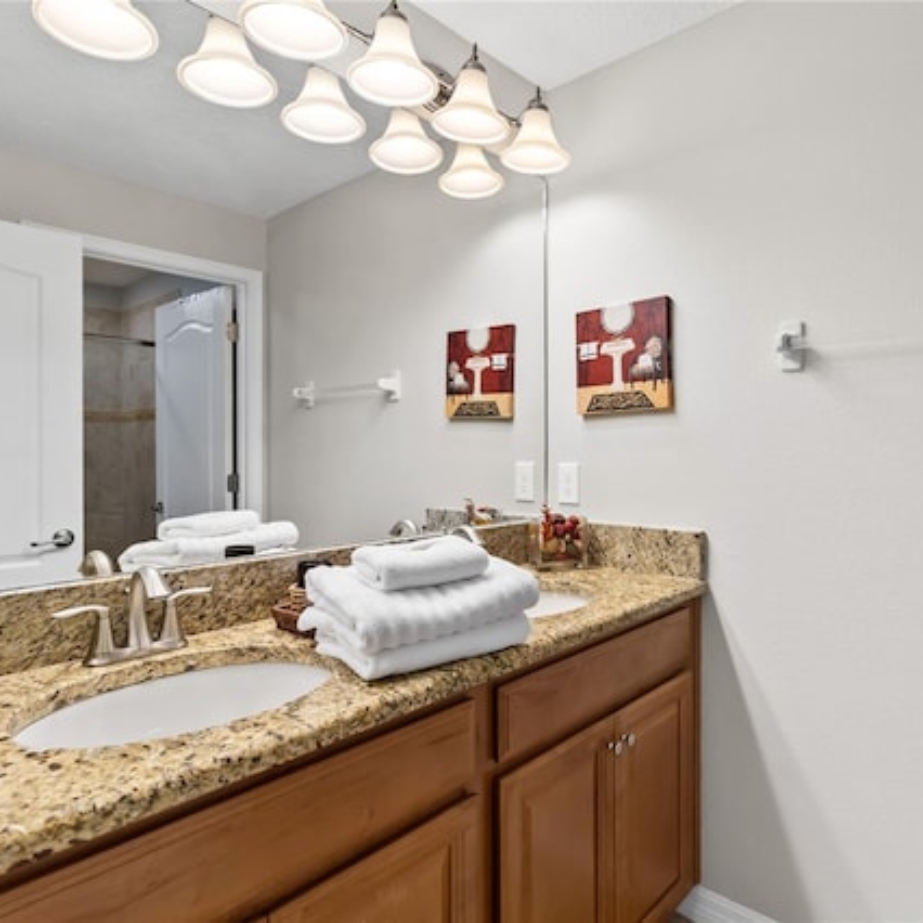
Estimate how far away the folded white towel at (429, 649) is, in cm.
107.0
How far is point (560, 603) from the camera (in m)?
1.71
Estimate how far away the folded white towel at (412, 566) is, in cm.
114.8
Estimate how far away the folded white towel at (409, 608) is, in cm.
108.4
